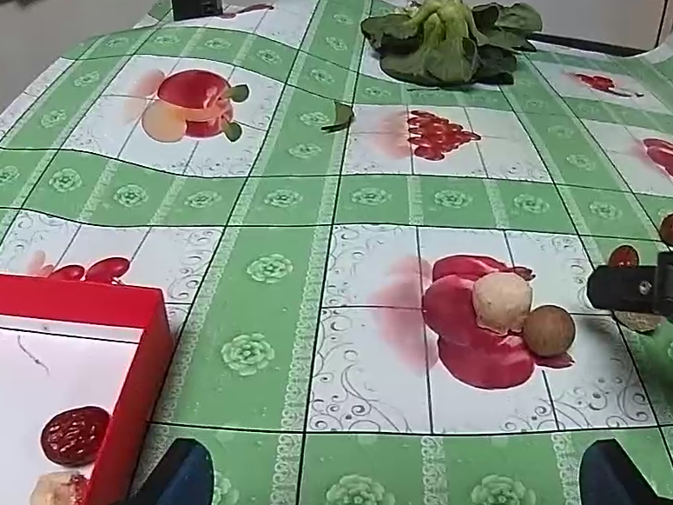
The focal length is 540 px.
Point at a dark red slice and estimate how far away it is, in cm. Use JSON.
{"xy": [73, 436], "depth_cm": 15.1}
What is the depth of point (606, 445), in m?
0.105
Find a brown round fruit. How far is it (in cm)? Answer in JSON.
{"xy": [550, 331], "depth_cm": 21.1}
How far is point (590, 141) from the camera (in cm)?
40.5
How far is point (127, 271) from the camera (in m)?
0.252
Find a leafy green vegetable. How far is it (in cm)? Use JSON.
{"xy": [445, 36], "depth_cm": 48.0}
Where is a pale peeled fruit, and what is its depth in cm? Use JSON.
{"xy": [502, 302], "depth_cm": 22.3}
